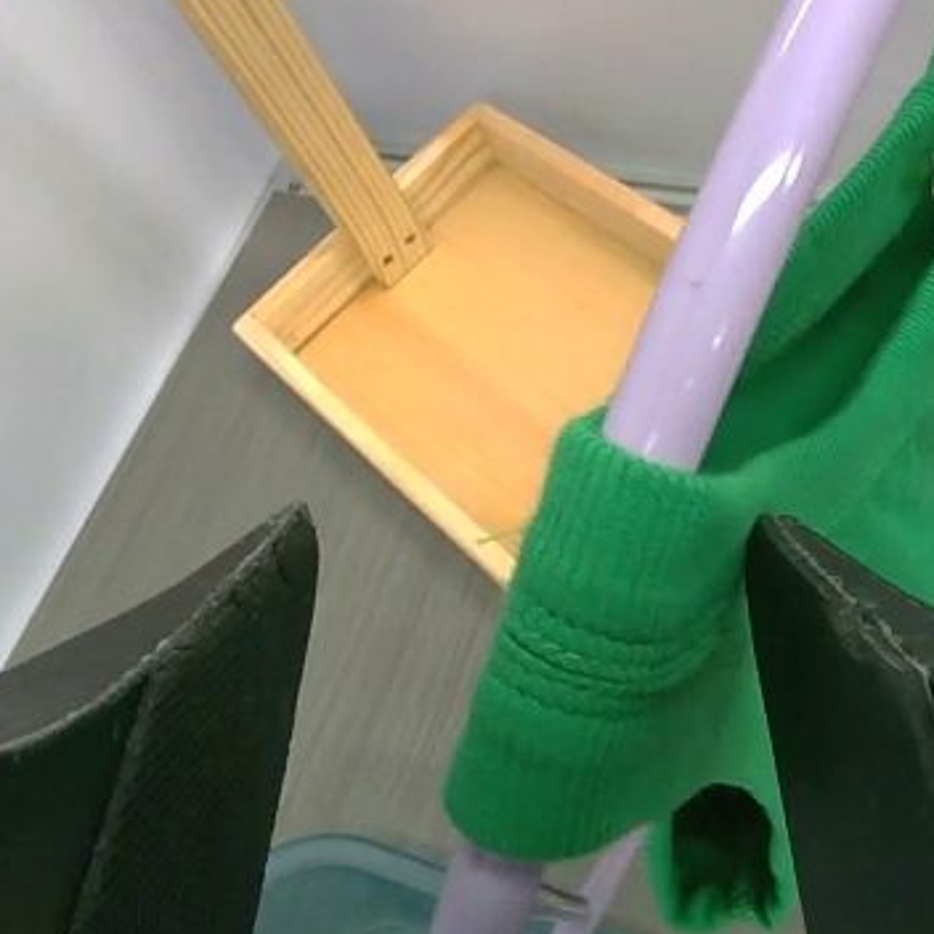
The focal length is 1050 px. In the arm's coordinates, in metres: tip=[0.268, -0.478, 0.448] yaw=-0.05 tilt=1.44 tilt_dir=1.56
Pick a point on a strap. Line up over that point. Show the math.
Strap: at (603, 648)
Going straight down, the gripper lands at: (789, 885)
Error right in the picture ≈ 0.013 m, ignoring height (the point only appears left of the landing spot because of the viewpoint)
Error up in the picture ≈ -0.025 m, ignoring height (the point only appears above the landing spot because of the viewpoint)
Picture right, in the arm's axes = (cos(yaw), sin(yaw)) = (cos(-0.05), sin(-0.05)) = (0.999, -0.050)
Picture up, in the arm's axes = (-sin(yaw), cos(yaw)) = (0.050, 0.999)
Move = error right · picture right + error up · picture up = 0.013 · (0.999, -0.050) + (-0.025) · (0.050, 0.999) = (0.012, -0.026) m
New position = tip + move = (0.268, -0.478) + (0.012, -0.026) = (0.280, -0.504) m
Distance to move = √(0.012² + (-0.026)²) = 0.029 m
Lined up already (within 0.02 m)? 0.029 ≥ 0.02, so no
